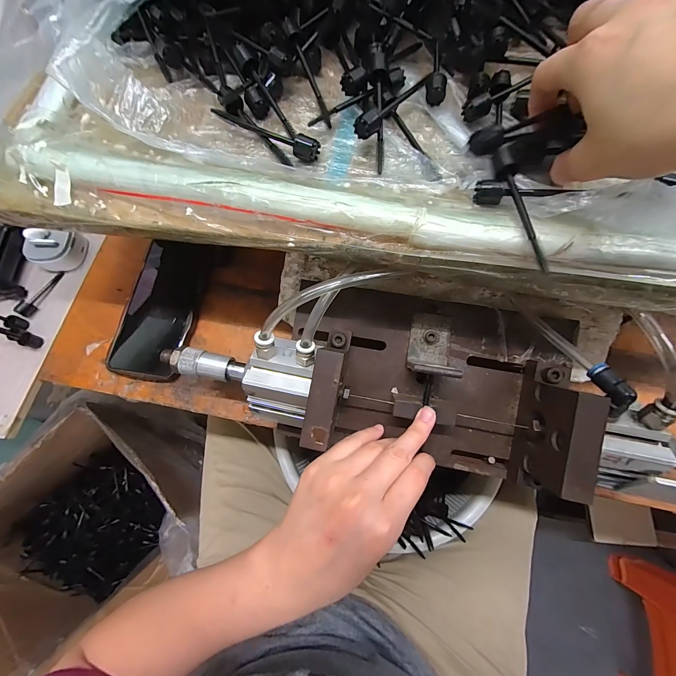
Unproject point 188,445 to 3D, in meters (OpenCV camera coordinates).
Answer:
(-0.367, 0.263, 0.740)

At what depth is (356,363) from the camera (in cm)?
27.7

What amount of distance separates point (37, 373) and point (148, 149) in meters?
0.282

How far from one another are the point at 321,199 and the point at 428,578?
462 mm

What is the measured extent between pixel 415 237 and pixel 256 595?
0.245 m

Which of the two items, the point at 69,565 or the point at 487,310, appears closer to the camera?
the point at 487,310

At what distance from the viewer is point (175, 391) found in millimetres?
321

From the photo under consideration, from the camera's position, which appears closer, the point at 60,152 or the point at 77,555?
the point at 60,152

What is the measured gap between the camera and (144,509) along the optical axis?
2.536ft

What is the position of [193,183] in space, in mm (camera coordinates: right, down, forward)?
(-96, -103, 201)

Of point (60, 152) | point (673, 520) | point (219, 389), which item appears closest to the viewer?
point (60, 152)

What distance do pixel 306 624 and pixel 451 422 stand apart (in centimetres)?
26.6

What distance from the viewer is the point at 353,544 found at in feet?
0.565

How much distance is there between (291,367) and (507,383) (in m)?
0.190

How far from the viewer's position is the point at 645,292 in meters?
0.186

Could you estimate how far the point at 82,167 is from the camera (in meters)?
0.213

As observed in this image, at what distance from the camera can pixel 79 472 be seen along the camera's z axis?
0.755 meters

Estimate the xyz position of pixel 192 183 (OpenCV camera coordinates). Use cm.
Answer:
(-9.7, -10.3, 20.1)

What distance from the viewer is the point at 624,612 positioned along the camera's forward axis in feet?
2.723

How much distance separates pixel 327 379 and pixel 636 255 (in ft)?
0.659

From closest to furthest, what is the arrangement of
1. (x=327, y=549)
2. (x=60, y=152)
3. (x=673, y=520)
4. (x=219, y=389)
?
(x=327, y=549), (x=60, y=152), (x=219, y=389), (x=673, y=520)

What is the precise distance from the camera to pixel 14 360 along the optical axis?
0.333 meters
